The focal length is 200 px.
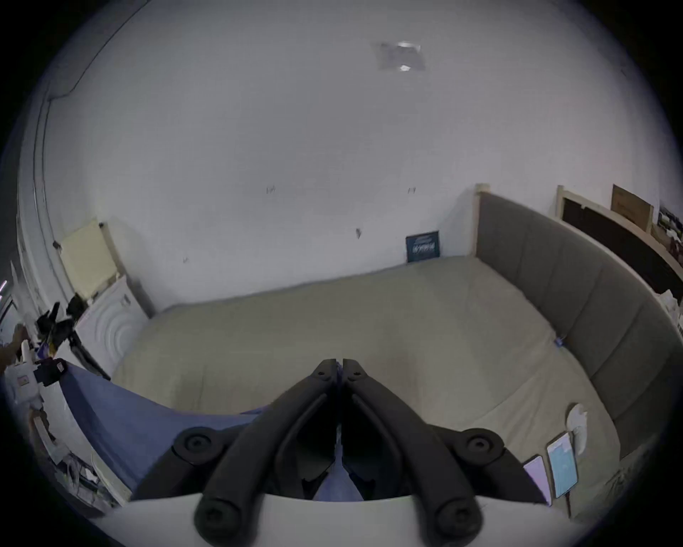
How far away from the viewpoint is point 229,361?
1.990 ft

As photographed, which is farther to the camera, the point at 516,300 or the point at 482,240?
the point at 482,240

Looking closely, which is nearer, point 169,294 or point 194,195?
point 194,195

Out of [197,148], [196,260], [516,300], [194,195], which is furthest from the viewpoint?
[196,260]

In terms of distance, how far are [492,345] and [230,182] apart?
115.7 cm

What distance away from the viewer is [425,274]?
0.82 metres

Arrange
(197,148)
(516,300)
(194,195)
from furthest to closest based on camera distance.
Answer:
(194,195) → (197,148) → (516,300)

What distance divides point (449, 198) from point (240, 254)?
1.06 meters

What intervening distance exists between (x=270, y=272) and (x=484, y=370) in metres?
0.97

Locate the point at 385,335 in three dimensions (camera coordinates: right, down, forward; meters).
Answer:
(0.134, 0.190, 0.596)

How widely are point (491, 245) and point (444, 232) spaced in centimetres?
25.5

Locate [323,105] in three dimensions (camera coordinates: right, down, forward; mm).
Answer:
(-71, -675, 630)

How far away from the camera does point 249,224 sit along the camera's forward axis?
2.849ft

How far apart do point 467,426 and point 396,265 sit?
76.5 centimetres

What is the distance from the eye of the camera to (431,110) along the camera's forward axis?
0.63m

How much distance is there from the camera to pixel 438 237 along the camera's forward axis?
92.2cm

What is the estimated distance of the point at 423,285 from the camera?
2.513 ft

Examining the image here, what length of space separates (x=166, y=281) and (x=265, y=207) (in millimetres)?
909

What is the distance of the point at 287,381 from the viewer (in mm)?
516

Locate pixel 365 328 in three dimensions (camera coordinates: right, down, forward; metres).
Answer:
(0.080, 0.178, 0.645)

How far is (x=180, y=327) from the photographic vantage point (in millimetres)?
832

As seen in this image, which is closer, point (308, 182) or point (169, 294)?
point (308, 182)

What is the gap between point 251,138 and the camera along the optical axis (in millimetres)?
678
